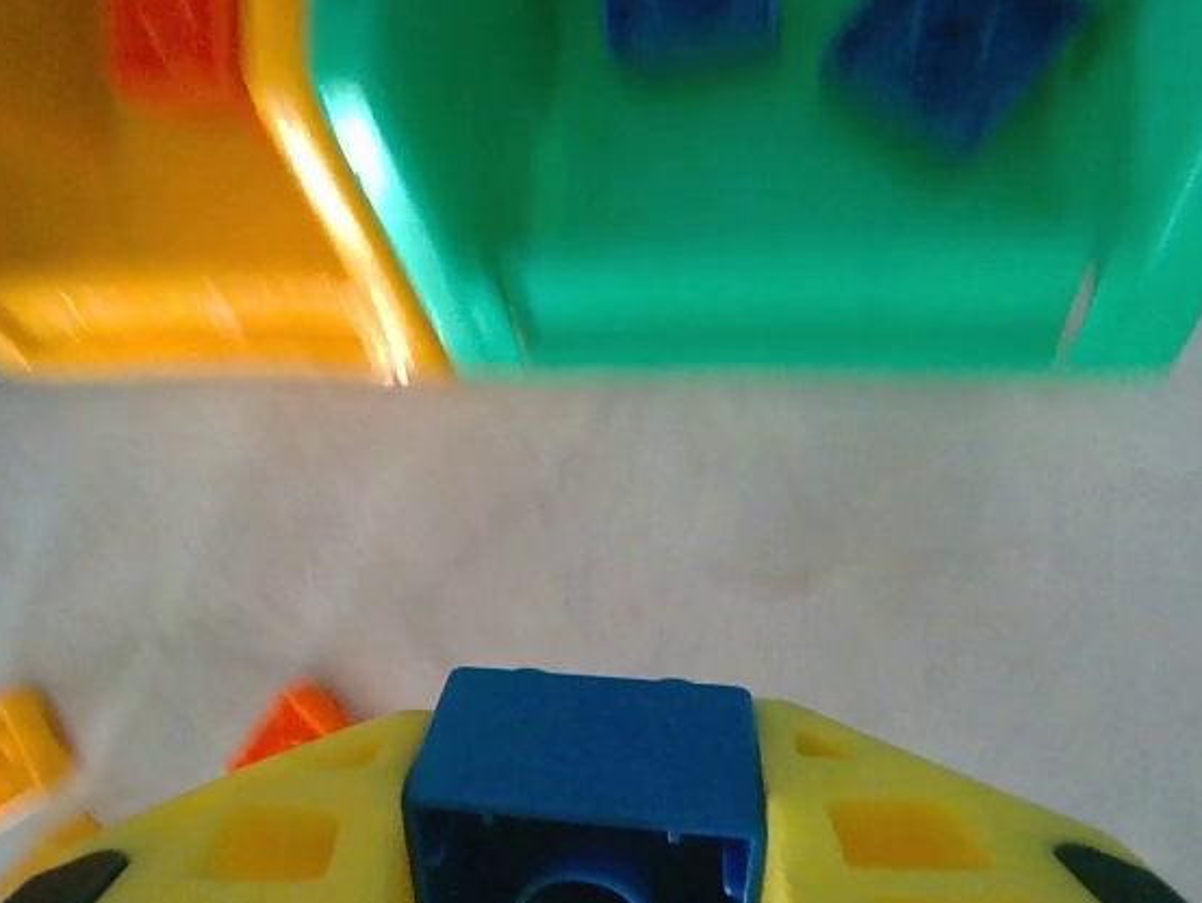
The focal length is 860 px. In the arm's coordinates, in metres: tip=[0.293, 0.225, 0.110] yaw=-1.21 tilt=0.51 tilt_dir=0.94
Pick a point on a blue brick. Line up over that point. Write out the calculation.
Blue brick: at (584, 782)
Spot straight below the gripper: (582, 756)
Gap right in the image ≈ 0.005 m
Gap up in the image ≈ 0.005 m (measured in the arm's xy plane; from this camera angle, the point appears below the landing spot)
Image right, in the arm's axes = (cos(yaw), sin(yaw)) = (cos(-1.21), sin(-1.21)) = (0.353, -0.936)
Image up, in the arm's axes = (-sin(yaw), cos(yaw)) = (0.936, 0.353)
Move = gap right × image right + gap up × image up = 0.005 × (0.353, -0.936) + 0.005 × (0.936, 0.353) = (0.006, -0.003) m
Goal = tip + move = (0.293, 0.225) + (0.006, -0.003) = (0.299, 0.222) m
Length of the move = √(0.006² + (-0.003)²) = 0.007 m
Already lined up (within 0.02 m)? 0.007 < 0.02, so yes
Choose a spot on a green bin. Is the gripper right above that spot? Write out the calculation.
Green bin: at (797, 302)
Spot straight below the gripper: (582, 756)
Gap right in the image ≈ 0.020 m
Gap up in the image ≈ 0.054 m
Image right, in the arm's axes = (cos(yaw), sin(yaw)) = (cos(-1.21), sin(-1.21)) = (0.353, -0.936)
Image up, in the arm's axes = (-sin(yaw), cos(yaw)) = (0.936, 0.353)
Move = gap right × image right + gap up × image up = 0.020 × (0.353, -0.936) + 0.054 × (0.936, 0.353) = (0.058, 0.000) m
Goal = tip + move = (0.293, 0.225) + (0.058, 0.000) = (0.351, 0.225) m
Length of the move = √(0.058² + 0.000²) = 0.058 m
Lined up (within 0.02 m)? 0.058 ≥ 0.02, so no
